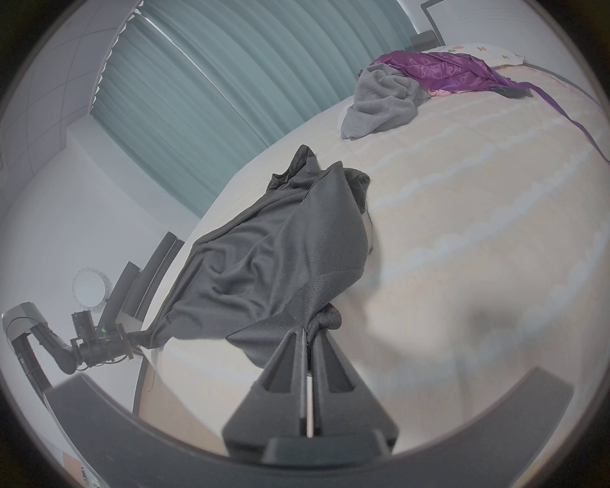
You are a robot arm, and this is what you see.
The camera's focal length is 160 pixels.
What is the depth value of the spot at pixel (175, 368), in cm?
Approximately 20.2 cm.

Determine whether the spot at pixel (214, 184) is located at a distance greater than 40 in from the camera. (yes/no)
yes

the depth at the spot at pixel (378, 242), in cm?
Its depth is about 14.0 cm.

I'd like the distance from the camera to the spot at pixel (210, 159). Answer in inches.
61.8 in from the camera.

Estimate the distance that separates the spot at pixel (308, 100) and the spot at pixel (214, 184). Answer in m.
The distance is about 1.442 m.

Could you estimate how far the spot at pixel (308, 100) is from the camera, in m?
Around 1.113 m.

